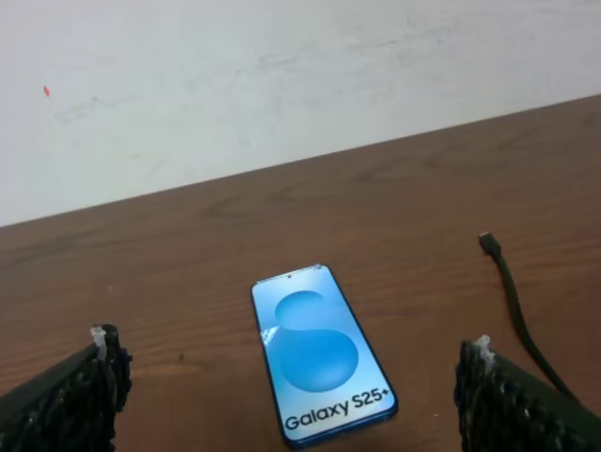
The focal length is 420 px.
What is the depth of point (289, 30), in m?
0.532
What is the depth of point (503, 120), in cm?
62.0
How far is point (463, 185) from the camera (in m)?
0.483
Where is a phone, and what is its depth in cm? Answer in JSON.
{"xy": [333, 391], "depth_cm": 27.0}
